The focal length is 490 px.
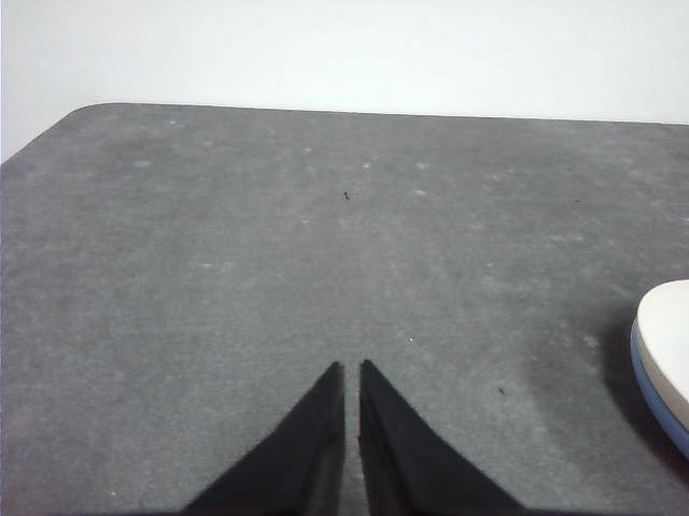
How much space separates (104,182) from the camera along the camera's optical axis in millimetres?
475

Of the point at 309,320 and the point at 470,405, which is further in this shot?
the point at 309,320

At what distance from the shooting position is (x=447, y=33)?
2.204ft

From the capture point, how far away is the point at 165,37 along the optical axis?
0.639m

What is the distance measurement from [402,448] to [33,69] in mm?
759

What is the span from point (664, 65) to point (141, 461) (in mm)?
843

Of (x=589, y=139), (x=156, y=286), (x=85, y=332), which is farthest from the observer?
(x=589, y=139)

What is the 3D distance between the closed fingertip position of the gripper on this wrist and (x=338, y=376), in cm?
1.0

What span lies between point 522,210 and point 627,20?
0.414 meters

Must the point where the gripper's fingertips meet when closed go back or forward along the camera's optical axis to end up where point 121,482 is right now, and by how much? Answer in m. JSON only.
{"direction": "forward", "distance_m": 0.098}

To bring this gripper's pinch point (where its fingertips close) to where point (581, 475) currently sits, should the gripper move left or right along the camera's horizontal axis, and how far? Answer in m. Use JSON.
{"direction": "right", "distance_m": 0.110}

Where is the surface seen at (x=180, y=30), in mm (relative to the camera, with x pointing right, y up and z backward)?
(-223, 296, -636)

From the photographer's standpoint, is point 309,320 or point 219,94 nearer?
point 309,320

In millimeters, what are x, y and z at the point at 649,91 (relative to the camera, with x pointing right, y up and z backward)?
(453, 255, -749)

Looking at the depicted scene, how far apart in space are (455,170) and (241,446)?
410 mm

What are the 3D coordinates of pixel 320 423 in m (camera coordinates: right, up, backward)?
(-0.006, -0.030, -0.090)

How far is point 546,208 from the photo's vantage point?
0.489 metres

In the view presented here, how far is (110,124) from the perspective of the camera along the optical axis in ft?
2.005

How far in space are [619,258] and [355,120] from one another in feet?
1.321

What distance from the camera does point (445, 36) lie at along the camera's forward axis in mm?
672

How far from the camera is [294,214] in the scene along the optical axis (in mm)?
445

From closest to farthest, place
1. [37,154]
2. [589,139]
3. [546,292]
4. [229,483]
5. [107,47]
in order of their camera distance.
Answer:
[229,483], [546,292], [37,154], [107,47], [589,139]

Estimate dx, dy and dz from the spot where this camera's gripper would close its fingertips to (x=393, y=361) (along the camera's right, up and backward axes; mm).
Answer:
(24, -33, -171)

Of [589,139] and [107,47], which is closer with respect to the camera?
[107,47]

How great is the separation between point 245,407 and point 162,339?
0.078 meters

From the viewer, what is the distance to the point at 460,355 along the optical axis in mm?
303

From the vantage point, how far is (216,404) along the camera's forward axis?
26.0 cm
